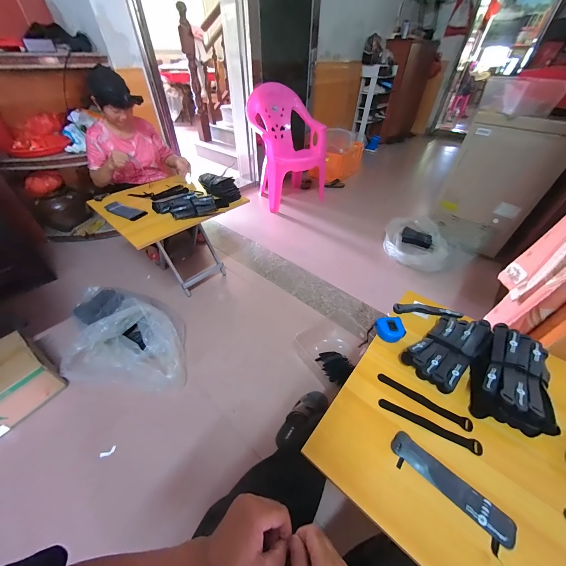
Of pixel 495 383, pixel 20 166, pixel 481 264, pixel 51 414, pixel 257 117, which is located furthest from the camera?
pixel 257 117

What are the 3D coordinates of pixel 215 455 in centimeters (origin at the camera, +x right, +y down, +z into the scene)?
(-26.1, 66.2, 92.5)

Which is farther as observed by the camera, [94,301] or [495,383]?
[94,301]

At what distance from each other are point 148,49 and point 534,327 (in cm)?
244.2

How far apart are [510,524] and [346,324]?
2.959ft

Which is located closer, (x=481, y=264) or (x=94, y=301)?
(x=94, y=301)

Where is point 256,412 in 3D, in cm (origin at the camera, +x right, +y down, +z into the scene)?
(-11.1, 54.8, 101.8)

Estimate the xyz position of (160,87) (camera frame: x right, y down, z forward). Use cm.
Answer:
(-84.3, -135.0, 165.7)

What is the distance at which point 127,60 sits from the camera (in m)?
1.415

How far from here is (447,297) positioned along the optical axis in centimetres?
146.2

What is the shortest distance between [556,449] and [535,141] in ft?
5.234

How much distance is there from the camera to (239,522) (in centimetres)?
32.8

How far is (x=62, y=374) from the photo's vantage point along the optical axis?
1.018m

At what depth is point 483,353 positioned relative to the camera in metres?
0.569

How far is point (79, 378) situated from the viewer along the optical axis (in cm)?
104.0

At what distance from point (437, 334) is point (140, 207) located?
1352 mm

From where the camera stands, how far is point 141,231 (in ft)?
3.461

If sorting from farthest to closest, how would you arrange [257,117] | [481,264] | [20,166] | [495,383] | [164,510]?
[257,117] → [481,264] → [20,166] → [164,510] → [495,383]

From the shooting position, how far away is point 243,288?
1.563 meters

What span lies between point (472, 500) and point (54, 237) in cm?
251.9

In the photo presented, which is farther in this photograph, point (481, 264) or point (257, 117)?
point (257, 117)

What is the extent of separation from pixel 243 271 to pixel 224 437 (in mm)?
942

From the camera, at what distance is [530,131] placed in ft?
4.247
